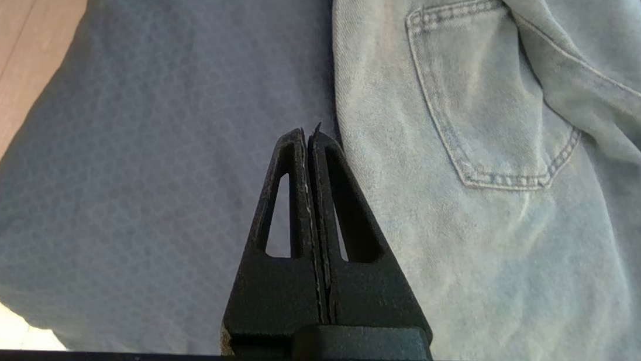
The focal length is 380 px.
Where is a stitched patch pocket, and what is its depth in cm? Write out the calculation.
Position in the image: (509, 140)
Edges: (445, 5), (536, 189)
Span in the image = sqrt((536 - 445)^2 + (189 - 5)^2) = 205 px
Real span ≈ 15.5 cm
Distance from the camera = focal length * real span / span in the image = 380 * 15.5 / 205 = 28.7 cm
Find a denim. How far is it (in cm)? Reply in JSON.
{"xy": [489, 40], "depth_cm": 27.7}
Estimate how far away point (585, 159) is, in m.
0.294
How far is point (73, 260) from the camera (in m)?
0.224
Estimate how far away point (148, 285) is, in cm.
22.8
